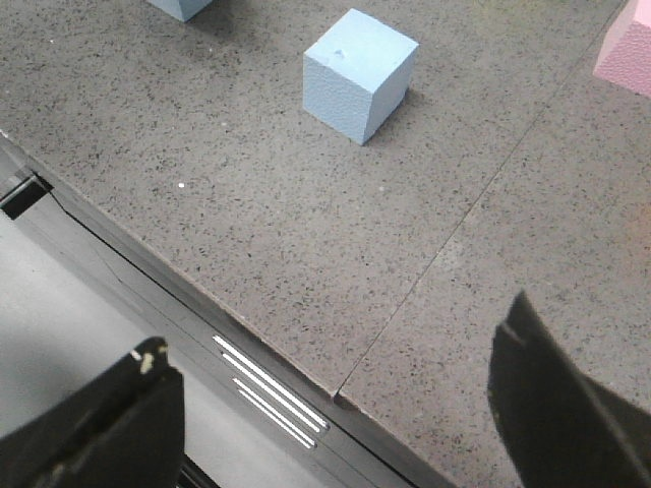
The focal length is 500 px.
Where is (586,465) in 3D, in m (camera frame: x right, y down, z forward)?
(0.040, 0.035, 0.076)

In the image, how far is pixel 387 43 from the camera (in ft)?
1.188

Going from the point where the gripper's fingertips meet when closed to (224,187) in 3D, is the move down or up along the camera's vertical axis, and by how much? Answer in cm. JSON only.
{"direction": "up", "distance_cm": 6.5}

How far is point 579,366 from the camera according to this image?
12.77 inches

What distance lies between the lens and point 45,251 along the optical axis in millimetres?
1197

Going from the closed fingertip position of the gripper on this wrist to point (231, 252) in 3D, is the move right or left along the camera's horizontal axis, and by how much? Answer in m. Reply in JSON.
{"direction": "left", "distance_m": 0.065}

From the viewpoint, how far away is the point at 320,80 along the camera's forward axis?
0.364m

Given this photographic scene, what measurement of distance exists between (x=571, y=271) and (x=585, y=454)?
310 millimetres

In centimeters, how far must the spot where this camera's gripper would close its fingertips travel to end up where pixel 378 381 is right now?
20.6

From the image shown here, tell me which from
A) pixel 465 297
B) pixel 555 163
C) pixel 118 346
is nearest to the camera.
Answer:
pixel 465 297

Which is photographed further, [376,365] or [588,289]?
[588,289]

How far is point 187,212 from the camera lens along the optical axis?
35.5 cm

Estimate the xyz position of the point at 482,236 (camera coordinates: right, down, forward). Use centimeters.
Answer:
(11.6, 0.3, 36.3)

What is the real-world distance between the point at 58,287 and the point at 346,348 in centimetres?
105.0

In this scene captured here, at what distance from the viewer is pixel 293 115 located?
0.402m

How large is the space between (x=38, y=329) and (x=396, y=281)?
41.23 inches

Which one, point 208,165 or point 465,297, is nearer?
point 465,297

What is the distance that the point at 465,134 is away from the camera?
0.405 meters

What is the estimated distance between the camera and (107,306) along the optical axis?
1148 millimetres

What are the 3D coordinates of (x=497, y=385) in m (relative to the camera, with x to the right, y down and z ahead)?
(0.038, 0.033, 0.110)

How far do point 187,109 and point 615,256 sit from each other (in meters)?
0.339

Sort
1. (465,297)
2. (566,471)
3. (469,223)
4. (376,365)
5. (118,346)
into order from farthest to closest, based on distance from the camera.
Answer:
(118,346) > (469,223) > (465,297) > (376,365) > (566,471)

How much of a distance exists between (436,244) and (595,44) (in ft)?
0.889

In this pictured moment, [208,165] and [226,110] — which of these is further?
[226,110]

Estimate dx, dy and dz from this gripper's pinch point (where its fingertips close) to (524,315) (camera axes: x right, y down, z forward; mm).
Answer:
(52, -9, 20)

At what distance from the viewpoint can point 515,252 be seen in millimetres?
359

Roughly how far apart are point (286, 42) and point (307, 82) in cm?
8.5
